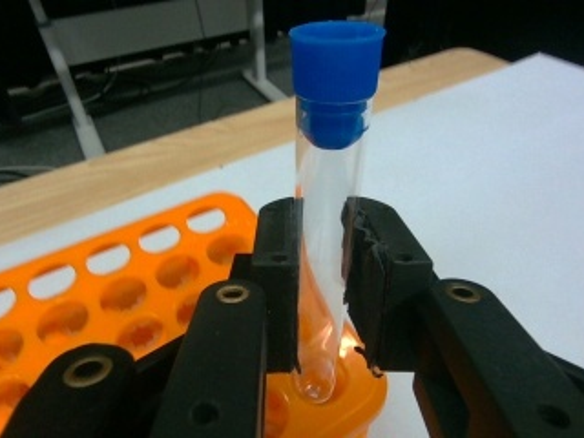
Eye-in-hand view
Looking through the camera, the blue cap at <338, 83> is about 6 cm away.
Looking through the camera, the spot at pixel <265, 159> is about 30 cm away.
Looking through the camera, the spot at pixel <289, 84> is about 180 cm away.
